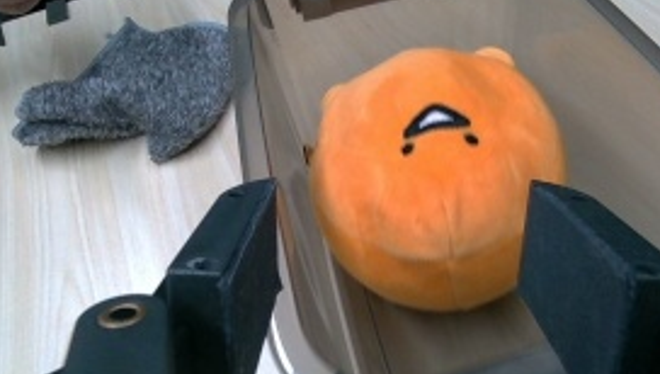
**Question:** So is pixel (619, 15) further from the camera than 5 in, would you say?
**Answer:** Yes

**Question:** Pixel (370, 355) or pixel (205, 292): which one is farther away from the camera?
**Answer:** pixel (370, 355)

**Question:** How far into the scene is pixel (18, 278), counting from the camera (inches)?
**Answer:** 13.4

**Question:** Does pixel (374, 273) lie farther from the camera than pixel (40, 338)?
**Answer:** No

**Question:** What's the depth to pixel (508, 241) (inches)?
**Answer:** 8.0

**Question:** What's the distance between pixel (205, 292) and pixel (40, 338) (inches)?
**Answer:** 11.5

